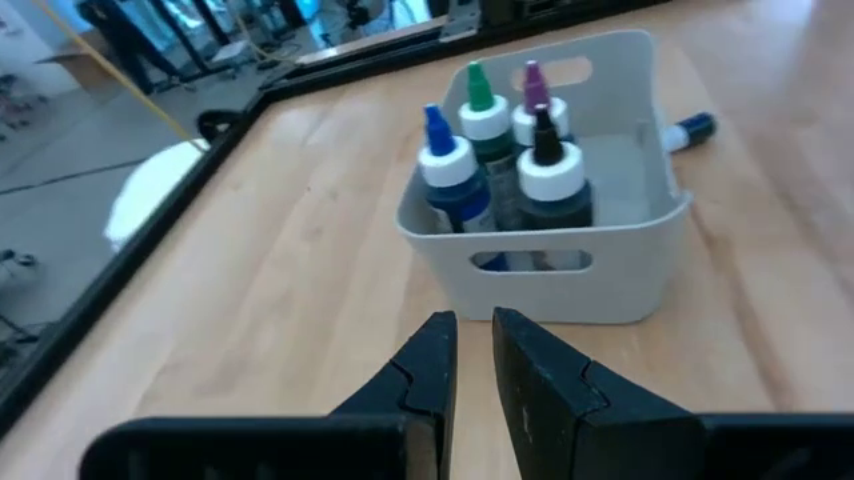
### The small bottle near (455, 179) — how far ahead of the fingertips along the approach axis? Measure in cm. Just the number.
11.6

